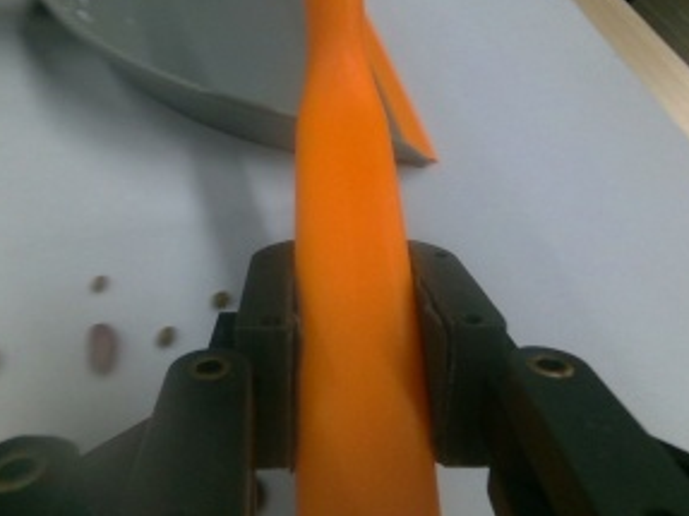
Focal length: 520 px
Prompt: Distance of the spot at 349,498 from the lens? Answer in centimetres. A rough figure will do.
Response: 7

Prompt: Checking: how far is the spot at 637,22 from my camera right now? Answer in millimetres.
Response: 391

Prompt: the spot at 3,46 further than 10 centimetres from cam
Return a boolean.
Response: True

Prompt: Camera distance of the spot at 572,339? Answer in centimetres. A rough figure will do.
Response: 19

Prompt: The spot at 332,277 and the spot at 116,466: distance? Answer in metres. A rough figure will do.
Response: 0.04

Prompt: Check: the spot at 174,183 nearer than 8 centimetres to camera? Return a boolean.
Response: False

